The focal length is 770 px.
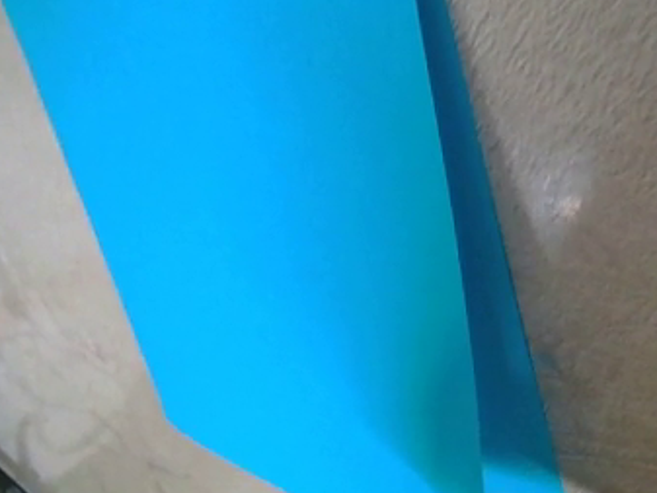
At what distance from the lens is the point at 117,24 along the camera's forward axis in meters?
0.121

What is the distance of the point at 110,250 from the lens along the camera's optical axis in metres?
0.172

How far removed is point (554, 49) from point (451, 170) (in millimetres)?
20

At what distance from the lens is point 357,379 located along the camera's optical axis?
12.2 centimetres

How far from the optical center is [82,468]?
0.315 m

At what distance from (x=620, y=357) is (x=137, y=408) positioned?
16.6 cm

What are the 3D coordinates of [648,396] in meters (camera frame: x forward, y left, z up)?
(0.079, -0.034, -0.016)

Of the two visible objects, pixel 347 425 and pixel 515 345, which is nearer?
pixel 515 345

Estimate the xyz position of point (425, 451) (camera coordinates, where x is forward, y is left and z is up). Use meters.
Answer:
(0.117, -0.015, -0.032)

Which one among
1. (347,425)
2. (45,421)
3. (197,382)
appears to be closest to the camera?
(347,425)

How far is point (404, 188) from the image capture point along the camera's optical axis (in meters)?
0.091

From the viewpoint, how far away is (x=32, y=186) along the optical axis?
7.43 inches

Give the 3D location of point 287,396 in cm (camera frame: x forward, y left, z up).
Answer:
(14.4, 0.7, -2.8)

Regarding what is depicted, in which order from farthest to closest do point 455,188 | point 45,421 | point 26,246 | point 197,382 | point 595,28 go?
point 45,421 → point 26,246 → point 197,382 → point 455,188 → point 595,28

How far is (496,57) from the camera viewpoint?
73 mm

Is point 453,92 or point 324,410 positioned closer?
point 453,92

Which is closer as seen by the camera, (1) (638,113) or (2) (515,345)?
(1) (638,113)

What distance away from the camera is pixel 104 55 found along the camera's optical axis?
12.9 centimetres

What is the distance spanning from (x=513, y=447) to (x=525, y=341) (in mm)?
19

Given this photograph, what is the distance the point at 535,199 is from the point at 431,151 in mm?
13

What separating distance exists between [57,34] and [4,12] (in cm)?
2.1

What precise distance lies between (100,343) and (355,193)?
0.134 meters

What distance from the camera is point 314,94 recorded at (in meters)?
0.095
